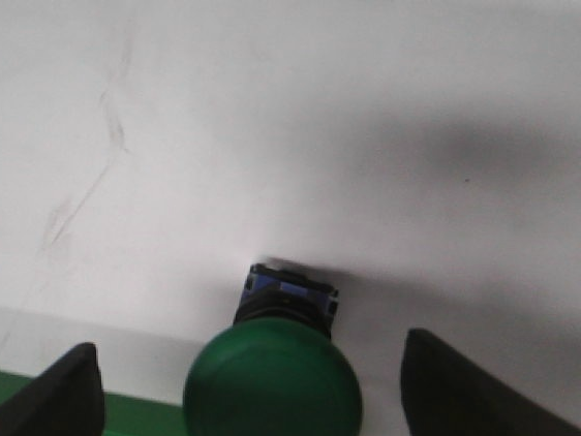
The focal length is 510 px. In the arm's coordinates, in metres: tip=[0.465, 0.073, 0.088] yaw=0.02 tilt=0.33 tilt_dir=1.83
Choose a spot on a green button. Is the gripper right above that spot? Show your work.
Green button: pixel (274, 405)
Where the gripper would land: (259, 375)
Gap right in the image ≈ 0.004 m
Gap up in the image ≈ -0.004 m
Image right, in the arm's axes = (cos(yaw), sin(yaw)) = (cos(0.02), sin(0.02)) = (1.000, 0.020)
Image up, in the arm's axes = (-sin(yaw), cos(yaw)) = (-0.020, 1.000)
Move = gap right × image right + gap up × image up = 0.004 × (1.000, 0.020) + (-0.004) × (-0.020, 1.000) = (0.004, -0.004) m
Goal = tip + move = (0.465, 0.073) + (0.004, -0.004) = (0.469, 0.069) m
Length of the move = √(0.004² + (-0.004)²) = 0.006 m
Lined up (within 0.02 m)? 0.006 < 0.02, so yes
